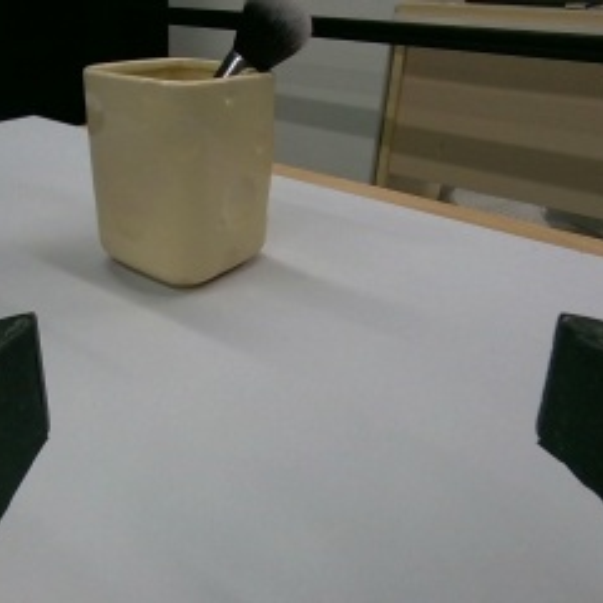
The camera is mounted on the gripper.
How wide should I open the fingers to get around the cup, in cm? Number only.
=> 9.8
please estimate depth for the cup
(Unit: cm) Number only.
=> 26.3
